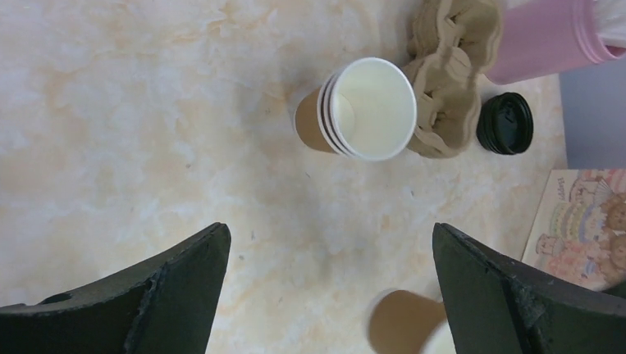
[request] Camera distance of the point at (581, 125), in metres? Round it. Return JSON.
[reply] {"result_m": 0.63}
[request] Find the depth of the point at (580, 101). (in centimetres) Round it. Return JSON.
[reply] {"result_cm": 63}
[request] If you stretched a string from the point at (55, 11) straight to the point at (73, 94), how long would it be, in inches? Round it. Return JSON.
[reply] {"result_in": 3}
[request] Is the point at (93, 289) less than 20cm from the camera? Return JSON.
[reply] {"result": true}
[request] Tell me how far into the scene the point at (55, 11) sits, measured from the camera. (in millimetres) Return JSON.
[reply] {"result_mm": 308}
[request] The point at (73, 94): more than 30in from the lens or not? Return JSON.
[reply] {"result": false}
